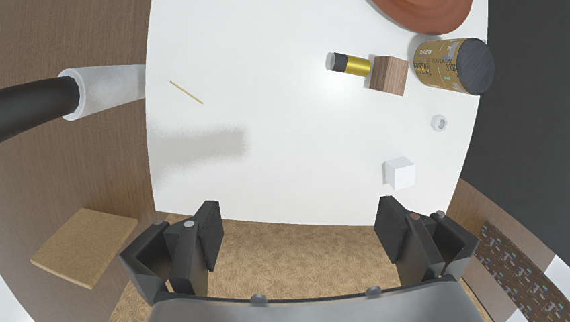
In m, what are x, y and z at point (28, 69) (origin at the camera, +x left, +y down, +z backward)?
(1.623, -0.581, -0.845)

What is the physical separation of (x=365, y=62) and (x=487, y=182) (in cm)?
66.3

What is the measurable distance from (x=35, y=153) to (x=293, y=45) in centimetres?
187.3

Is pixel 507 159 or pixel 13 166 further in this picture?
pixel 13 166

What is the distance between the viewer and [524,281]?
90.0 cm

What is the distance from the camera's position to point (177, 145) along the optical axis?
347 millimetres

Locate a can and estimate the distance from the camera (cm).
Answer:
[456, 65], 22.1 cm

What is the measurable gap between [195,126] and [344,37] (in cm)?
24.9

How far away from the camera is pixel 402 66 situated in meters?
0.274

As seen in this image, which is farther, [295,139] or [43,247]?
[43,247]

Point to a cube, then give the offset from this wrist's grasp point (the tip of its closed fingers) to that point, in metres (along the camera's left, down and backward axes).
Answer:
(400, 173), offset (-0.166, -0.010, -0.219)

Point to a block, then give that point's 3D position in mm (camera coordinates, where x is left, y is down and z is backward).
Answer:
[389, 74], at (-133, -110, -278)

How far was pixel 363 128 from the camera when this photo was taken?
0.352m

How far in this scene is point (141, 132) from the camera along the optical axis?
1.061 m

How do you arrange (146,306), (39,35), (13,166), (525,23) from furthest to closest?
(13,166) → (39,35) → (525,23) → (146,306)

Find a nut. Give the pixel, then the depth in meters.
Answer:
(435,121), 0.339 meters

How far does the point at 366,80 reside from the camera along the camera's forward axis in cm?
32.7

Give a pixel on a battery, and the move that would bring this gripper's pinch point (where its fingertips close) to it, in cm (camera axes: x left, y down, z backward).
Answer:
(350, 64), offset (-7.7, -15.5, -17.1)

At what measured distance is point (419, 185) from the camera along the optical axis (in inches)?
15.54

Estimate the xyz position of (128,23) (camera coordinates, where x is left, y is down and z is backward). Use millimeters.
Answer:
(742, -652, -864)

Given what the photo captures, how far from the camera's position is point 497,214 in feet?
4.616

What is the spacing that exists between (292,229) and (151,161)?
30.0cm
